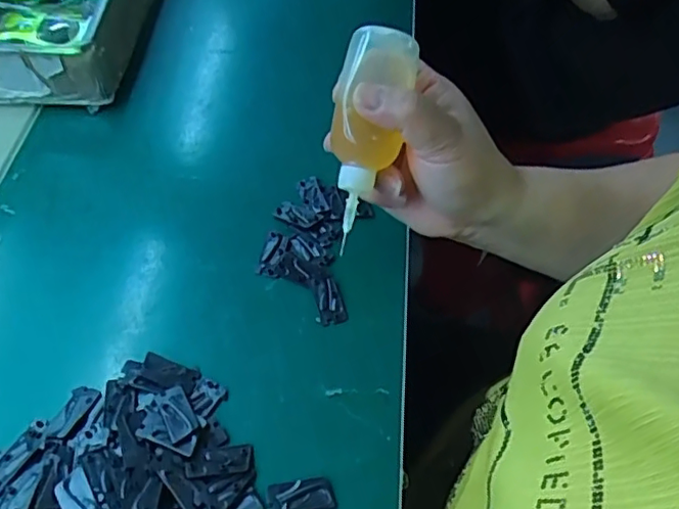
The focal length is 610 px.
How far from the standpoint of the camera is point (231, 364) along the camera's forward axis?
365 millimetres

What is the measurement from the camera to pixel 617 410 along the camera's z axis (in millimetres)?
212

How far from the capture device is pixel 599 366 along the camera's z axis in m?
0.236

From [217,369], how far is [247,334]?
0.028 meters

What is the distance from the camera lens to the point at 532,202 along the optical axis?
36.5cm

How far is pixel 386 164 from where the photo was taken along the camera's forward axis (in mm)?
339

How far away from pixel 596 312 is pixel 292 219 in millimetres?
219

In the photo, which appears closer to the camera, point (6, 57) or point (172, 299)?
point (172, 299)

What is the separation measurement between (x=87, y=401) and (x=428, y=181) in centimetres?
23.1

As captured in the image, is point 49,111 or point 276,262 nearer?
point 276,262

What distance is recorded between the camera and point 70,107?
480 mm

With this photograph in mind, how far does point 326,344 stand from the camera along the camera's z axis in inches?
14.81

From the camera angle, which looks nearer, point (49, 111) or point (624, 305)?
point (624, 305)

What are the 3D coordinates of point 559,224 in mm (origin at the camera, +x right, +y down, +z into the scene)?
(135, -19, 373)

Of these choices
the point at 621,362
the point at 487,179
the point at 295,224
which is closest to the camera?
the point at 621,362

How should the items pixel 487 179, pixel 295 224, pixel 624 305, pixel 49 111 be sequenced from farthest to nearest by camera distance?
pixel 49 111, pixel 295 224, pixel 487 179, pixel 624 305

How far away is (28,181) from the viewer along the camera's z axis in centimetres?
44.0

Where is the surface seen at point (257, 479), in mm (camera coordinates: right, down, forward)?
(-44, 122, 328)

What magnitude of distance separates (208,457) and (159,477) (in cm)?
2.7

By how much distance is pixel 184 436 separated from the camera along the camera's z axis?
1.078 feet

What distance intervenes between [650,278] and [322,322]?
0.192m

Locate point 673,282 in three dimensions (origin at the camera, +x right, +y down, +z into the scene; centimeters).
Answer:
(13.8, 1.2, 25.2)

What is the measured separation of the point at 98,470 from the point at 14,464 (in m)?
0.049
